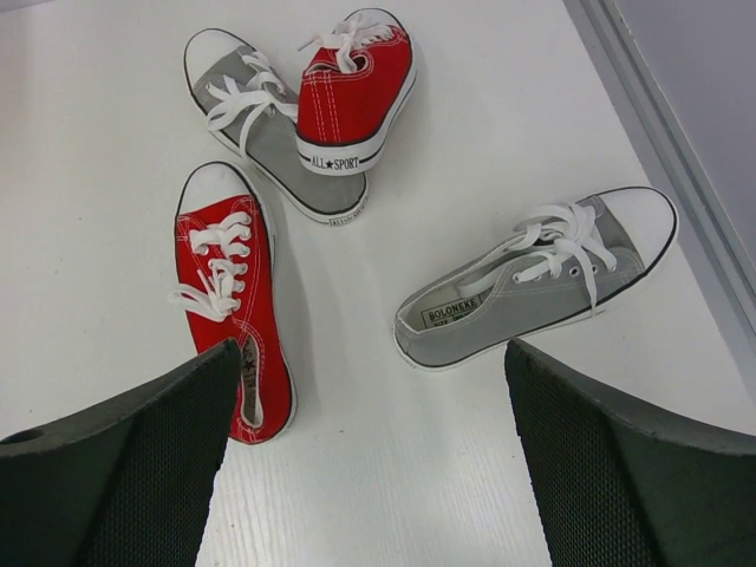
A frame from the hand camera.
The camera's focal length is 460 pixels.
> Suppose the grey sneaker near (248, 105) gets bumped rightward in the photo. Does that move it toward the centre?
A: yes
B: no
A
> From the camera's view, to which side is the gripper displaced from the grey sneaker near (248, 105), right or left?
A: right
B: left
A
